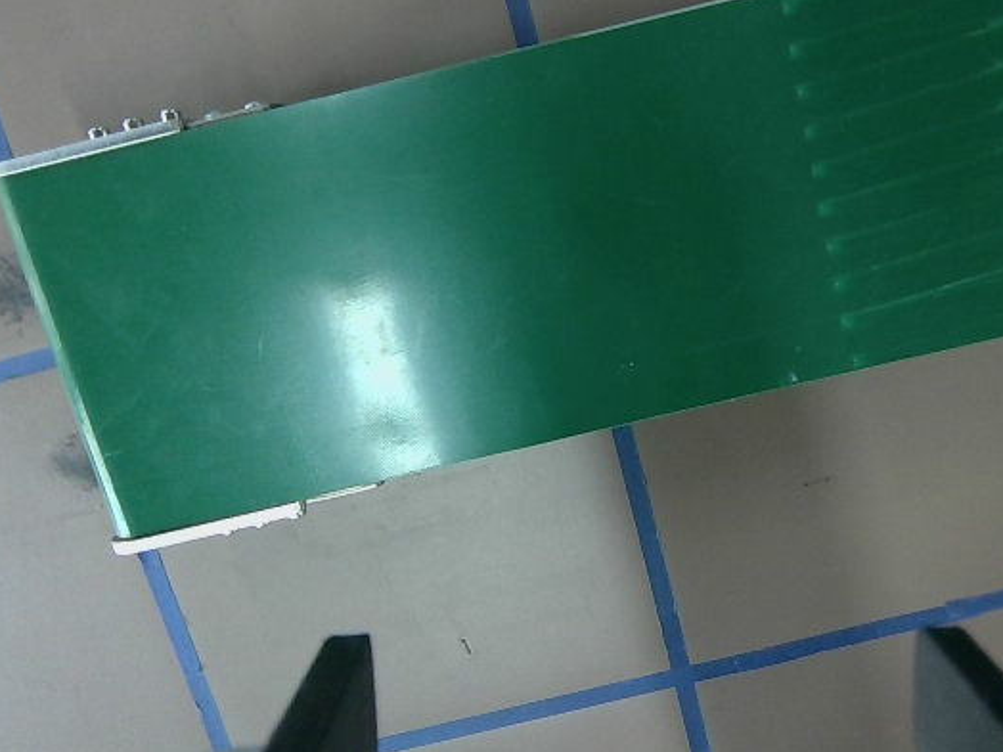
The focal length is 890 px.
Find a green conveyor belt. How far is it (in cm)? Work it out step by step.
Location: (910, 157)
Endpoints: (584, 36), (673, 410)
Span in the image = sqrt((673 - 584)^2 + (410 - 36)^2) = 384 px
True span ≈ 14.8 cm
Depth = focal length * true span / span in the image = 890 * 14.8 / 384 = 34.3 cm
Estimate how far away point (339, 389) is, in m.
0.350
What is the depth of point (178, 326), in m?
0.345
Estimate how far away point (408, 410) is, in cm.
35.1
